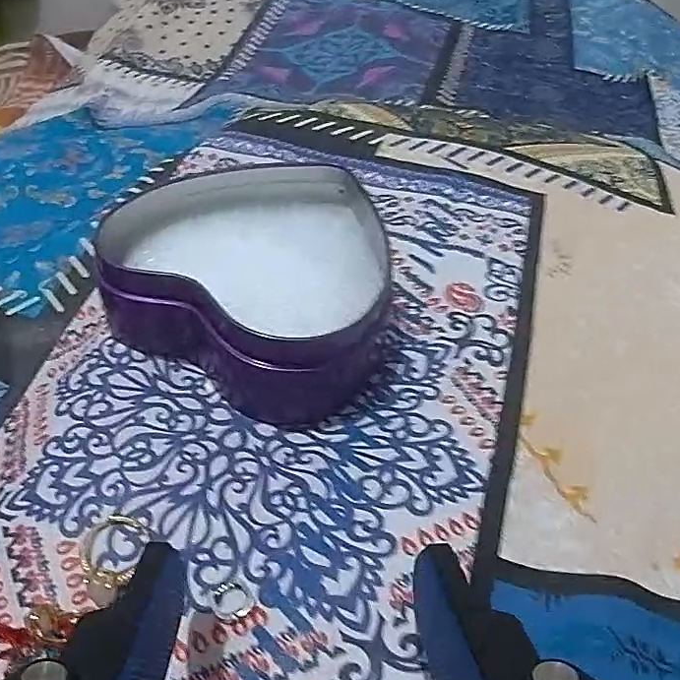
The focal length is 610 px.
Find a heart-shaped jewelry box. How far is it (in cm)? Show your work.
Pixel: (258, 277)
Endpoints: (108, 316), (391, 283)
Apparent size = √((391 − 108)² + (316 − 283)²) = 285 px
Physical size ≈ 9.0 cm
Depth = focal length × physical size ÷ apparent size = 610 × 9.0 ÷ 285 = 19.3 cm
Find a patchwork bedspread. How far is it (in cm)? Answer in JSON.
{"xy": [624, 401], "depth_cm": 18.5}
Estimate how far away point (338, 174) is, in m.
0.217
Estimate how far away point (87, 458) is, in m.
0.173
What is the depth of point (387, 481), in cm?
16.5
